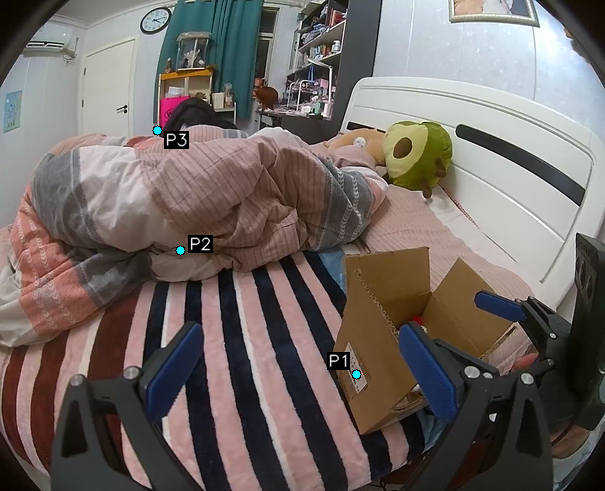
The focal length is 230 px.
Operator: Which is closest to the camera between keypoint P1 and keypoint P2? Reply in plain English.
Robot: Keypoint P1 is closer.
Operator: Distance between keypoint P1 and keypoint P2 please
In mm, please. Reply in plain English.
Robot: It comes to 376 mm.
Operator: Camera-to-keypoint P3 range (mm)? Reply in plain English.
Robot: That's 2155 mm.
